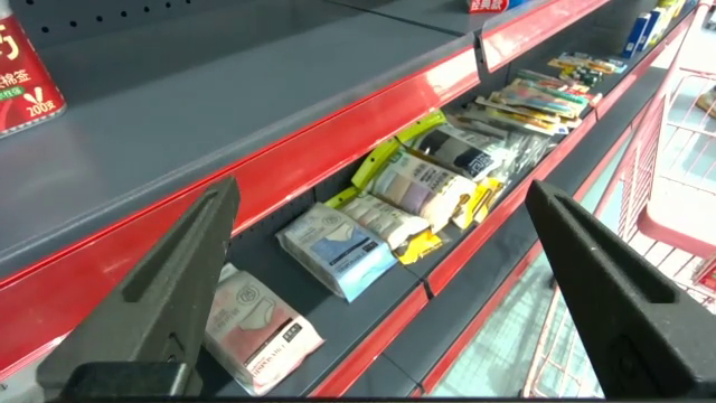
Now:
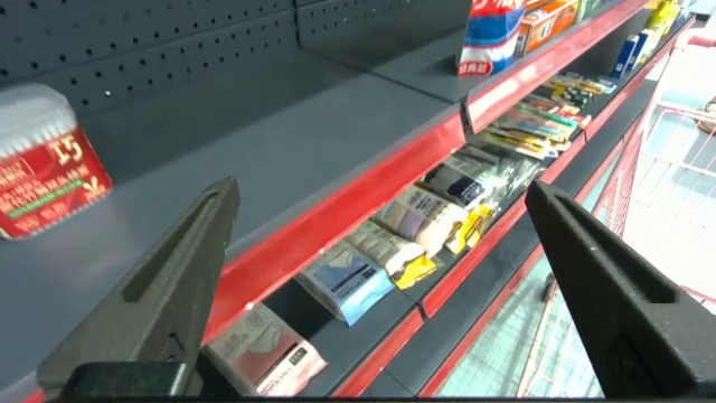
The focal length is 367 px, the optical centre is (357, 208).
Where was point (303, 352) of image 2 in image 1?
[298, 327]
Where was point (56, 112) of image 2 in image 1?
out of view
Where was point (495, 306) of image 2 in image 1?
[501, 292]
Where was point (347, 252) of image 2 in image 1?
[346, 225]
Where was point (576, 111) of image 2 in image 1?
[586, 90]
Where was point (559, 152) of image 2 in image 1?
[570, 129]
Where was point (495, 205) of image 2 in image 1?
[504, 179]
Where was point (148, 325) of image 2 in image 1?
on the gripper
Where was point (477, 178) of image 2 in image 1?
[485, 149]
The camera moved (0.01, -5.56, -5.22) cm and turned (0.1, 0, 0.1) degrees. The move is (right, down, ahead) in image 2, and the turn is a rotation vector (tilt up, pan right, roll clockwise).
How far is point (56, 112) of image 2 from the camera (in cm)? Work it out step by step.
In image 1: out of view, so can't triangulate
Estimated depth ≈ 26.8 cm
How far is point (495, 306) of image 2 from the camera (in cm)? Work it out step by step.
In image 1: (501, 292)
Lens distortion: small
With the camera's turn undone = (501, 292) rotated by (-0.1, 0, -0.1) degrees = (501, 292)
Parallax in y = 292 − 306 = -14 px
Pixels from centre = 292 − 208 = 84 px
Depth = (focal length × move down − pixels from centre × move ahead) / parallax = (367 × (-5.56) − 84 × (-5.22)) / (-14) = (-2040.52 − (-438.48)) / (-14) = -1602.04 / (-14) = 114.4 cm
